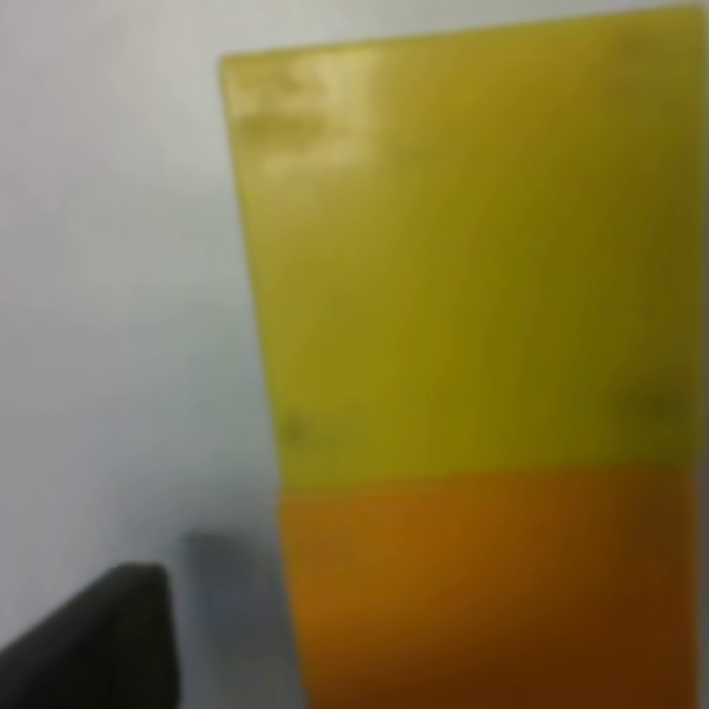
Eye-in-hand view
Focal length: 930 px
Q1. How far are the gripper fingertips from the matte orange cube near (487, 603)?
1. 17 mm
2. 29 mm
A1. 1. 17 mm

